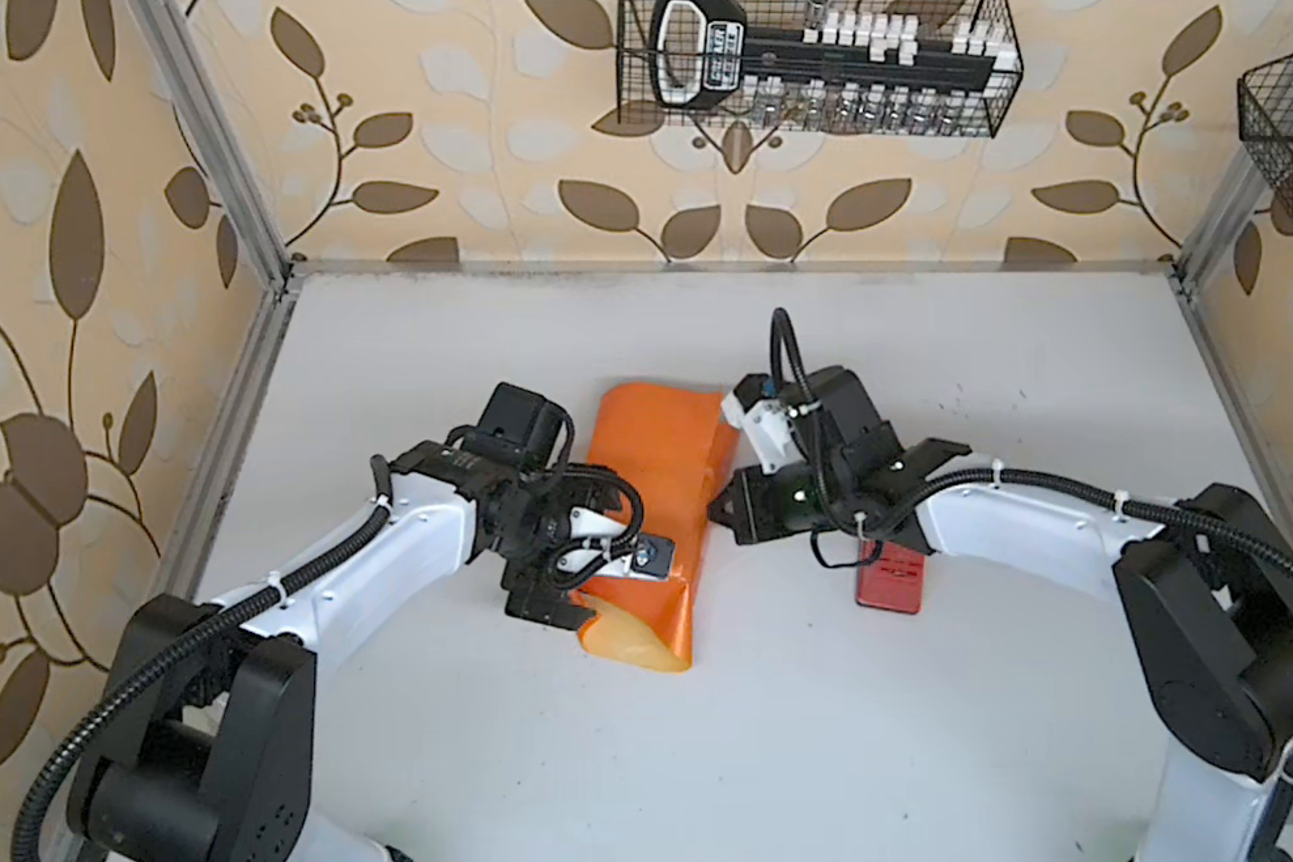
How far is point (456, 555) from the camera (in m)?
0.62
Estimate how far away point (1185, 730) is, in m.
0.52
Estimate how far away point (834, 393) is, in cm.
74.1
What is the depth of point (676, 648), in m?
0.87
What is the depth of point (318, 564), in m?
0.53
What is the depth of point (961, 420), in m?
1.09
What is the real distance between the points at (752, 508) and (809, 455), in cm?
9.0
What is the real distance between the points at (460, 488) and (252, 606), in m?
0.16
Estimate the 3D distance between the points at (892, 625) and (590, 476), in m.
0.33
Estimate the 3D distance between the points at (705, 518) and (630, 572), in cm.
16.7
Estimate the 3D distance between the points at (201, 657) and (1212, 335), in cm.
119.0
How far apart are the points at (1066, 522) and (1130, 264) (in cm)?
80.2
